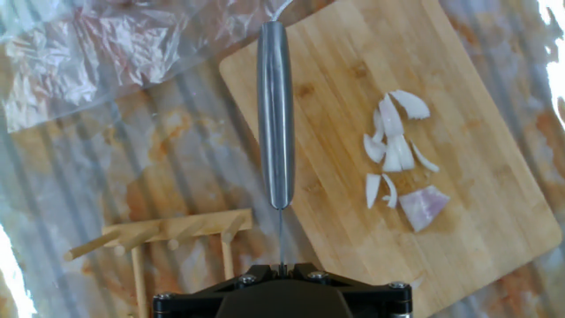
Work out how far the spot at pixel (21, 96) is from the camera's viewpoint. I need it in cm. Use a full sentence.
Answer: In camera coordinates, the spot at pixel (21, 96) has a depth of 43.6 centimetres.
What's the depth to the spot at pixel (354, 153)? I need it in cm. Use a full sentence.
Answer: The range from the camera to the spot at pixel (354, 153) is 41.8 centimetres.
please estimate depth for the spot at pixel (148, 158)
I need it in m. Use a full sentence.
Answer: The distance from the camera to the spot at pixel (148, 158) is 0.438 metres.
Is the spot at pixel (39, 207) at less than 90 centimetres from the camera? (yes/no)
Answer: Yes
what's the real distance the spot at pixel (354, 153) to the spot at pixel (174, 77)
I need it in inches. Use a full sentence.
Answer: The direct distance between the spot at pixel (354, 153) and the spot at pixel (174, 77) works out to 8.4 inches.
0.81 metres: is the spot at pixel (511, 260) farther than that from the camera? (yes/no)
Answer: No
